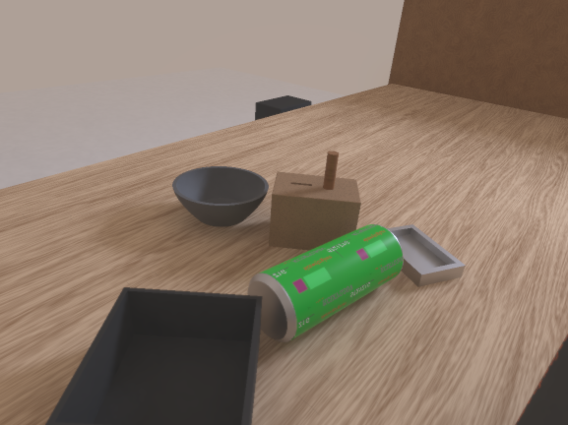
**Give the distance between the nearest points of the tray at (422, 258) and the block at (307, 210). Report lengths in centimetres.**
2.2 cm.

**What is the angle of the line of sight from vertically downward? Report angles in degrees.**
62°.

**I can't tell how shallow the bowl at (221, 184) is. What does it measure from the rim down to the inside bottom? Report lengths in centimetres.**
3.1 cm.

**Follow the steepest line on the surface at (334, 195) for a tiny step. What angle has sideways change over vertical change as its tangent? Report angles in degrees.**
89°.

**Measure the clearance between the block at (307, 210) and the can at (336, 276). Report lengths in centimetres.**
1.5 cm.

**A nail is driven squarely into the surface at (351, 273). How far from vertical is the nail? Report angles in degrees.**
51°.

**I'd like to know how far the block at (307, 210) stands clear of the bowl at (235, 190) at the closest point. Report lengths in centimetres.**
0.8 cm.

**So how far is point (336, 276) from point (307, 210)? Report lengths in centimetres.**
10.6 cm.

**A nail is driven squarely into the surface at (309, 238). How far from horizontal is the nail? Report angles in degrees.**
0°.

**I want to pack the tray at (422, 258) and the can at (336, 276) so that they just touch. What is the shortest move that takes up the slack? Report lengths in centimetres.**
2.1 cm.

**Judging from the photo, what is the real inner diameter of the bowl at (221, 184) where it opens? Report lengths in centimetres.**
9.4 cm.

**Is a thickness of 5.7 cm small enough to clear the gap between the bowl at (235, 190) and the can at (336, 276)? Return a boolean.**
True

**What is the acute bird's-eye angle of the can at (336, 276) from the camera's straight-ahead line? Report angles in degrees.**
47°.

